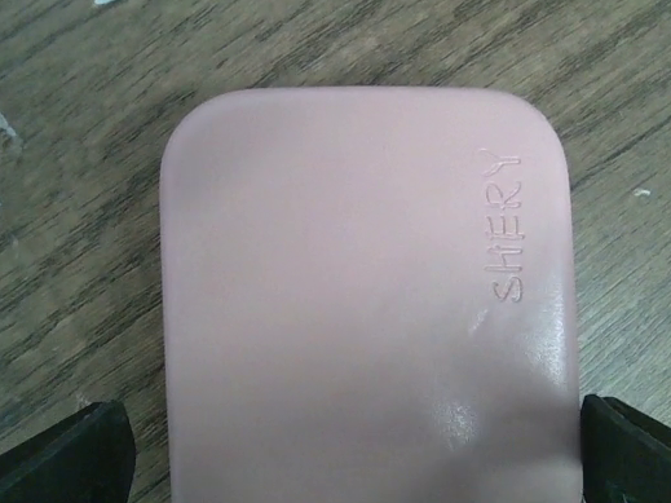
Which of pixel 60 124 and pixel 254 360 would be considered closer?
pixel 254 360

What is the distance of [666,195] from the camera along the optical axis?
0.116 metres

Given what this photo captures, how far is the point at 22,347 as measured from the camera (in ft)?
0.353

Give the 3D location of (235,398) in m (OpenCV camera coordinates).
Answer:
(-0.015, 0.023, 0.079)

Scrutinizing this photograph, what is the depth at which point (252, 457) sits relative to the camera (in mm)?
79

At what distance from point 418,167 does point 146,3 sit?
7.3 cm

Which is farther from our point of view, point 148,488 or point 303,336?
point 148,488

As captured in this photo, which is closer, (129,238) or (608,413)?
(608,413)

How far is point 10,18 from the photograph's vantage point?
0.352 ft

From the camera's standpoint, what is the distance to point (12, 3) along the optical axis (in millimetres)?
107

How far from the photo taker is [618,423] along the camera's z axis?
2.96 inches

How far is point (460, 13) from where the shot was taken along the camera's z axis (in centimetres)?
11.3

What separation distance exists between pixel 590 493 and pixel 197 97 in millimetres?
106

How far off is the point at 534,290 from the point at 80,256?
3.56 inches

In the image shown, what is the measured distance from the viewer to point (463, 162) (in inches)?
3.20

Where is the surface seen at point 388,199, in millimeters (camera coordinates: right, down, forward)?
(8, -8, 81)

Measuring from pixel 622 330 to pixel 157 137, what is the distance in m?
0.114

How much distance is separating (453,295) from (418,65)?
2.29 inches

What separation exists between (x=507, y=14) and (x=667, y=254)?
6.7cm

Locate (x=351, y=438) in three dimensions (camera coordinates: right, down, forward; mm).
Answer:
(2, 29, 79)

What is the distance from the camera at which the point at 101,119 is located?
10.8 cm
